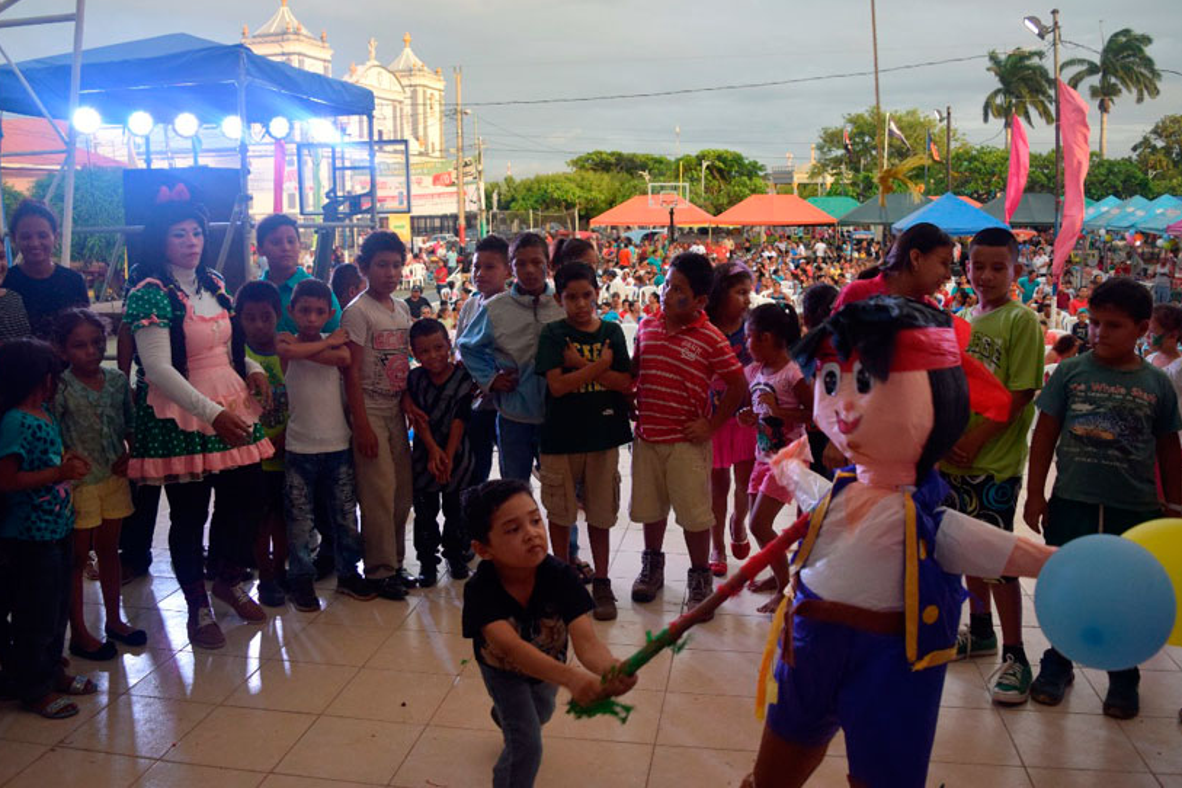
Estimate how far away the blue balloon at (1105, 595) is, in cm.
168.3
